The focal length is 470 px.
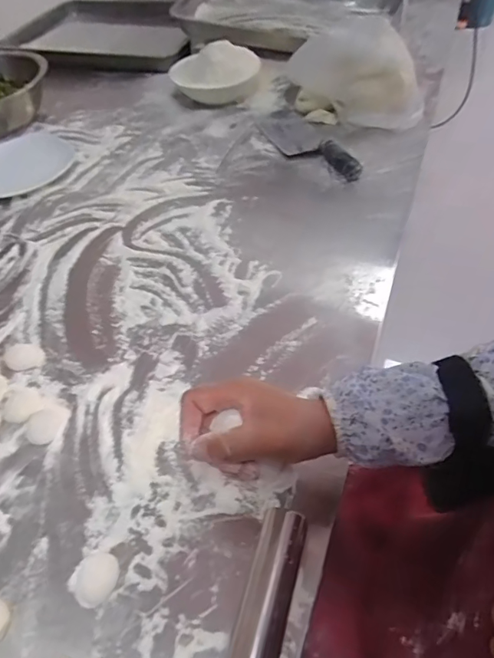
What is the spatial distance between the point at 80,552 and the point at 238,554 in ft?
0.442

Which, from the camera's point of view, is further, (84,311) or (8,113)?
(8,113)

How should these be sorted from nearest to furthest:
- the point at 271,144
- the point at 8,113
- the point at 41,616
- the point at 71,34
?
the point at 41,616 < the point at 271,144 < the point at 8,113 < the point at 71,34

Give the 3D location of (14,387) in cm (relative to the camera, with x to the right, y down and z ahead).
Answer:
(-25.4, 6.4, 51.9)

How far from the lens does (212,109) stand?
849 millimetres

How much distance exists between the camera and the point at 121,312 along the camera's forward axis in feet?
1.906

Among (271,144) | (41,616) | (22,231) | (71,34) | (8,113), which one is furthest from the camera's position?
(71,34)

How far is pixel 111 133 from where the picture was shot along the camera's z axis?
85.3 centimetres

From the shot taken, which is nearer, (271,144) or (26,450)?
(26,450)

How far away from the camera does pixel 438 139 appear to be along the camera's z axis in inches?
56.33

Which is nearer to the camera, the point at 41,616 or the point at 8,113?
the point at 41,616

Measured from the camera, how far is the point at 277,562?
35.4cm

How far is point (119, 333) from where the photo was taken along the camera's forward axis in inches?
22.00

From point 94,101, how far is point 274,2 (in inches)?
16.63

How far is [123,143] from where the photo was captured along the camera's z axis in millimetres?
832

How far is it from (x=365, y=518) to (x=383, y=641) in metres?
0.106

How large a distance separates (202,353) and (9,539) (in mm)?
250

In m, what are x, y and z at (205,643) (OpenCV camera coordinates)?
(-0.031, 0.235, 0.355)

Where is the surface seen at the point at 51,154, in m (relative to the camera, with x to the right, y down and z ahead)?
(-0.331, -0.296, 0.805)

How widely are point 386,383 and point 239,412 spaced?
0.111m

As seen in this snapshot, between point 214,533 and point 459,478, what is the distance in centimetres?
20.3

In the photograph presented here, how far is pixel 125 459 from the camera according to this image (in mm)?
455

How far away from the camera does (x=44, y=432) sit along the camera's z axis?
0.478 meters
